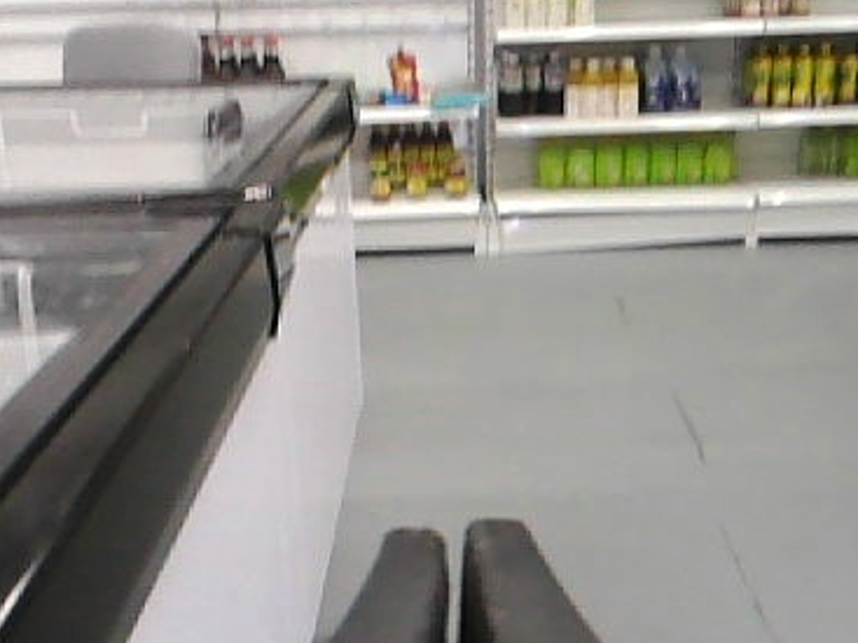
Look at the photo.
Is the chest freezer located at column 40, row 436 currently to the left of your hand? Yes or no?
yes
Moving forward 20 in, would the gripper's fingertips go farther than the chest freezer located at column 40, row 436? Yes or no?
yes
